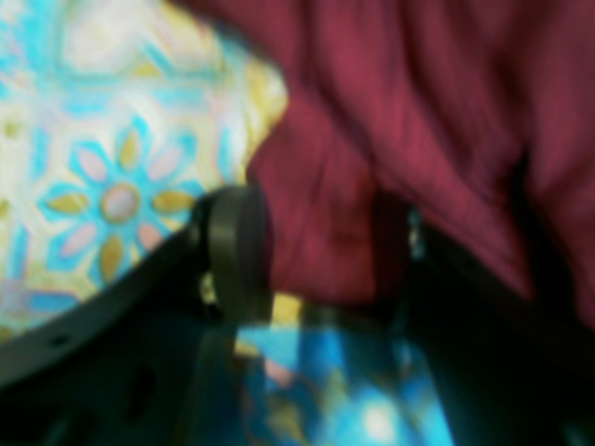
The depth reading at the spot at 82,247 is 13 cm.
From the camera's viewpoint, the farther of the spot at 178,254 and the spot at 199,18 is the spot at 199,18.
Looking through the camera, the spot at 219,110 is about 13 cm away.
